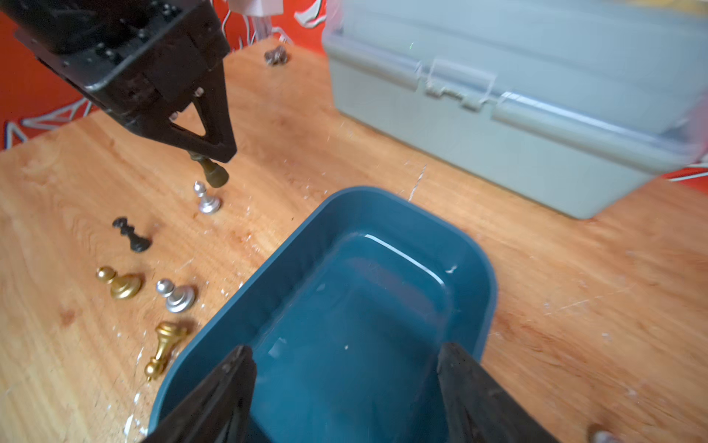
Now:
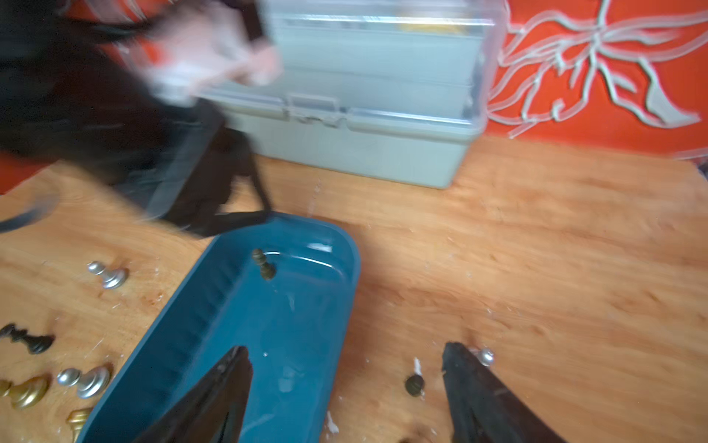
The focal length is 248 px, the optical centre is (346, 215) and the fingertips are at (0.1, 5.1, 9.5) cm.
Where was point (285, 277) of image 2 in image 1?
[375, 267]
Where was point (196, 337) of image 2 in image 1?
[280, 300]
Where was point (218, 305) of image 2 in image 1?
[306, 274]
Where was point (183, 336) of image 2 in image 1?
[271, 294]
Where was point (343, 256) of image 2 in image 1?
[452, 265]
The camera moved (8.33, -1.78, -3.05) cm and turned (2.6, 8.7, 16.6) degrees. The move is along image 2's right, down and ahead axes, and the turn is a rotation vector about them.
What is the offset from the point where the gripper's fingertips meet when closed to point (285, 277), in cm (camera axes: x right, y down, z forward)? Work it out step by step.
Match in image 1: (375, 267)
Lens distortion: small
Without the rotation = (375, 267) rotated by (-2.6, -8.7, -16.6) degrees = (353, 273)
Parallax in x = 353 - 285 = 68 px
Pixels from centre = 353 - 346 = 7 px
Depth = (focal length * move right - pixels from centre * move ahead) / parallax = (248 * 8.33 - 7 * (-3.05)) / 68 = (2065.84 - (-21.35)) / 68 = 2087.19 / 68 = 30.7 cm
Right of the camera ~ -7.6 cm
Down from the camera ~ 7.1 cm
From the fingertips = (right, down, depth) - fingertips = (-7.6, 7.1, 30.7) - (0.1, 5.1, 9.5) = (-7.7, 2.0, 21.2) cm
Between the fingers? no
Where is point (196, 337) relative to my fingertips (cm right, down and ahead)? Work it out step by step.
Match in image 1: (280, 300)
Lens distortion: small
Without the rotation = (280, 300) rotated by (-2.6, -8.7, -16.6) degrees = (268, 339)
Parallax in x = 268 - 196 = 72 px
Pixels from centre = 268 - 346 = -78 px
Depth = (focal length * move right - pixels from centre * move ahead) / parallax = (248 * 8.33 - (-78) * (-3.05)) / 72 = (2065.84 - 237.9) / 72 = 1827.94 / 72 = 25.4 cm
Right of the camera ~ -15.4 cm
Down from the camera ~ 11.7 cm
From the fingertips = (right, down, depth) - fingertips = (-15.4, 11.7, 25.4) - (0.1, 5.1, 9.5) = (-15.5, 6.6, 15.9) cm
Between the fingers? no
